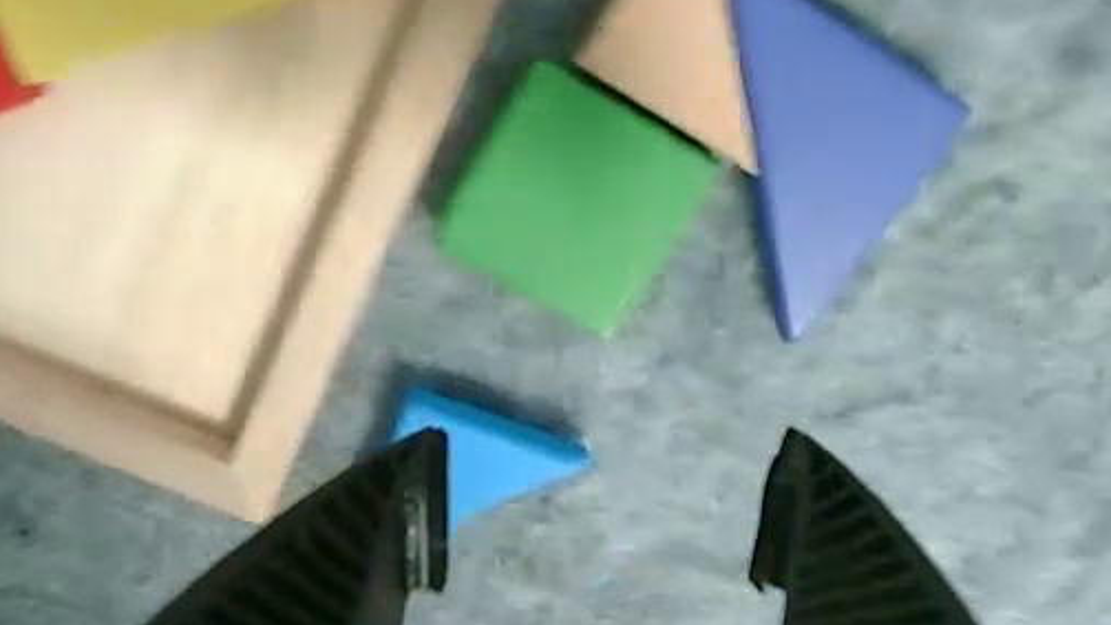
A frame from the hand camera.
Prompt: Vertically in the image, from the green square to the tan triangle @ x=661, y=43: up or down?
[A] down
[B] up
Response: B

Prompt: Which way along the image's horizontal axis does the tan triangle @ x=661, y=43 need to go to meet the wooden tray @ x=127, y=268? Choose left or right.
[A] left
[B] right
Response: A

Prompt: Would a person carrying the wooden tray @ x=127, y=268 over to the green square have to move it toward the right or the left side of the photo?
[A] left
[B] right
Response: B

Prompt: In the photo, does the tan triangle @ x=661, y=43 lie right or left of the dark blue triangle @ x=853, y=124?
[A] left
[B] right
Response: A

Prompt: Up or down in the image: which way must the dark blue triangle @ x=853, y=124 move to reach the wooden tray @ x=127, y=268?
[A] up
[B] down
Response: B

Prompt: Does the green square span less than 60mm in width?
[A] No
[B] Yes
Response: B

